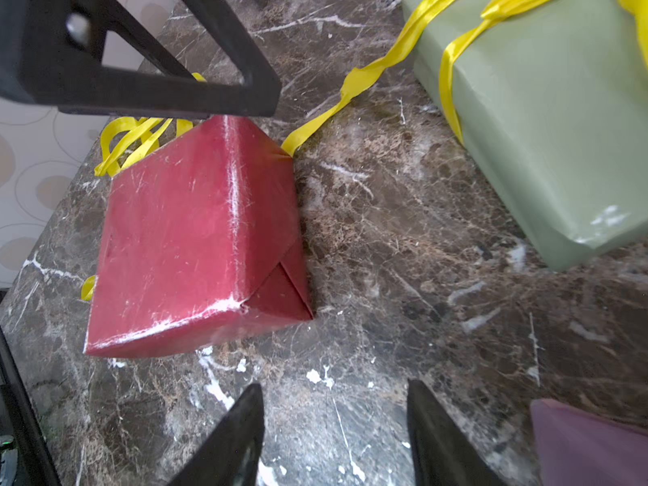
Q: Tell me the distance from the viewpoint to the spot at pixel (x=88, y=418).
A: 27.7 cm
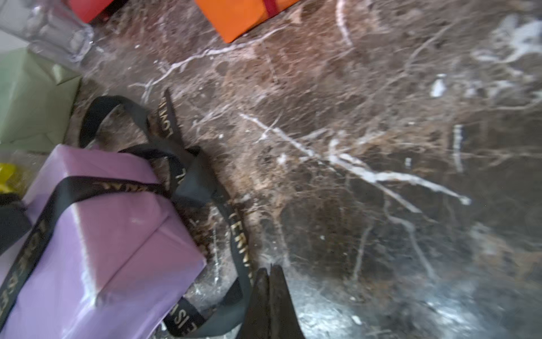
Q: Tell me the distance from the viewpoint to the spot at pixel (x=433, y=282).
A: 10.9 cm
